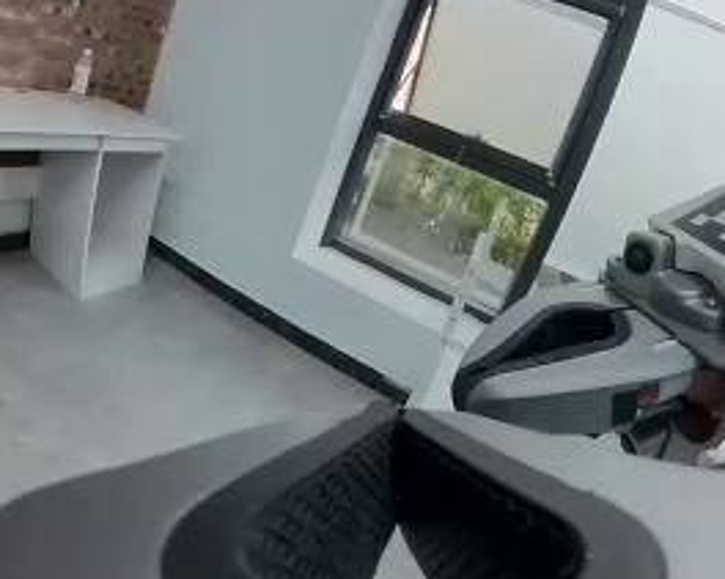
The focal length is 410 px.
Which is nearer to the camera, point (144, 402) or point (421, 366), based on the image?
point (144, 402)

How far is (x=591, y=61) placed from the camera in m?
1.466

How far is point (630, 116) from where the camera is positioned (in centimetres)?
143.0

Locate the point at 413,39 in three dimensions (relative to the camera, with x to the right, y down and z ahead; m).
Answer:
(0.226, -1.148, 1.674)

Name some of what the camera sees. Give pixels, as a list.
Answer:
- big window (534, 102)

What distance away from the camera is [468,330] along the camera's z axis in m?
1.747

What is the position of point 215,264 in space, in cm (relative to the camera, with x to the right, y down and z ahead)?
(-74.1, -11.1, 205.1)

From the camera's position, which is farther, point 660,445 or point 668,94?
point 668,94

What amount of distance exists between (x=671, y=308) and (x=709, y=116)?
6.146ft

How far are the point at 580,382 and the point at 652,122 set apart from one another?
1.822 metres

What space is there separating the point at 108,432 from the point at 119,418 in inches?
2.66

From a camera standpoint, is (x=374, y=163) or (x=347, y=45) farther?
(x=374, y=163)

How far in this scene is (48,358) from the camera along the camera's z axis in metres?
1.307

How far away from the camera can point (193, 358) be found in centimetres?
163.6

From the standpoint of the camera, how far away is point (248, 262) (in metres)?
1.968

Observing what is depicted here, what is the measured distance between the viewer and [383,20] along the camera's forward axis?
1.477 meters

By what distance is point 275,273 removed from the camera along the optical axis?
1.925 metres

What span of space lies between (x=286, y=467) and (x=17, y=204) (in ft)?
7.186
